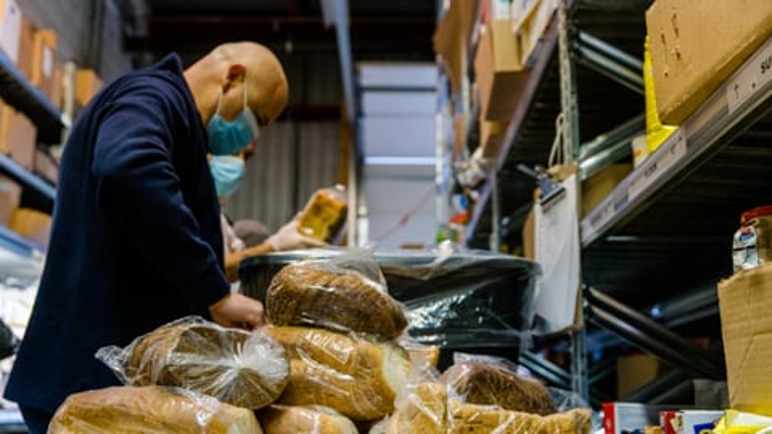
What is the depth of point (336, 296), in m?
1.080
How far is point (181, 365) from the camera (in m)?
0.939
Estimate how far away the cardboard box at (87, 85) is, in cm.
469.1
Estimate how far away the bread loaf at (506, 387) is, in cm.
100.3
